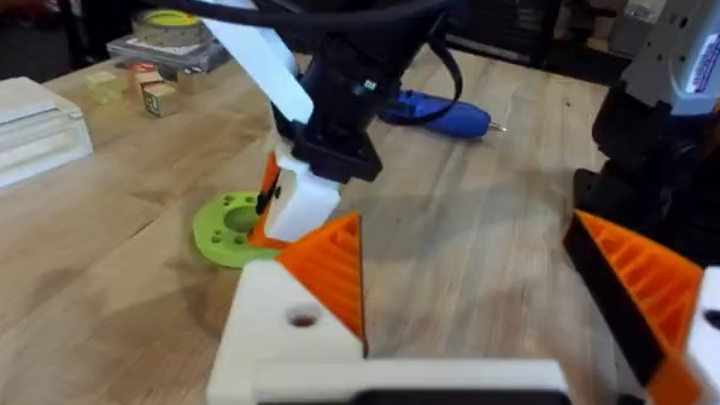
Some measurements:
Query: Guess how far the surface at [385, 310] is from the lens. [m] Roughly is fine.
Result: It's 0.35 m away.
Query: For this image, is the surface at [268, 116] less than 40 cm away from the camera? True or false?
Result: false
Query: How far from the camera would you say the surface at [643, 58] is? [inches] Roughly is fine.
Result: Roughly 16 in.
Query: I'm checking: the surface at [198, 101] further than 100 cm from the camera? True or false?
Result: false
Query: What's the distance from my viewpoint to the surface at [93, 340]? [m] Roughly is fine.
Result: Maybe 0.30 m.
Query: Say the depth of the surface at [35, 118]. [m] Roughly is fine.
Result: Maybe 0.44 m.
